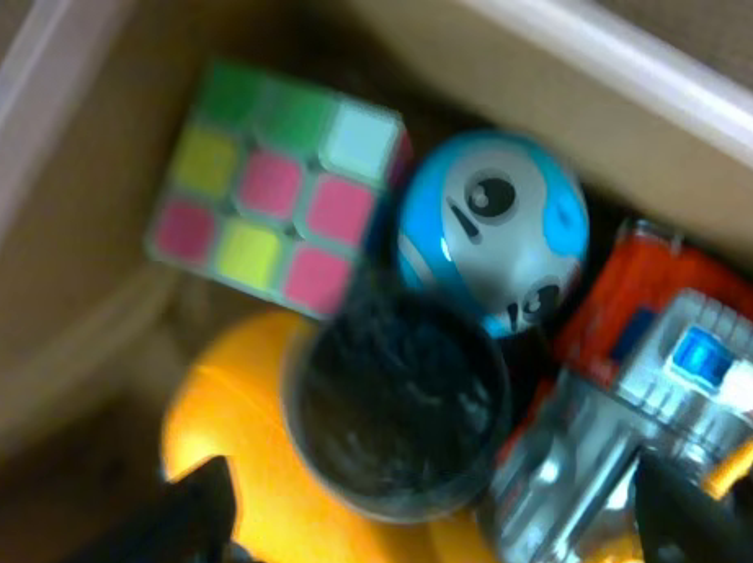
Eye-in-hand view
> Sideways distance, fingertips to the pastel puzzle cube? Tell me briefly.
Something like 3.6 cm to the left.
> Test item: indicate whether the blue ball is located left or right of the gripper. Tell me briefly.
The blue ball? right.
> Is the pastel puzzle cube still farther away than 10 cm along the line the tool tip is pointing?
No
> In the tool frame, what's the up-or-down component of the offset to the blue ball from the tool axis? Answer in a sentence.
That's 3.0 cm up, gripper frame.
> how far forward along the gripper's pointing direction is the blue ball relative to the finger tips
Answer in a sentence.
I'd say 6.4 cm.
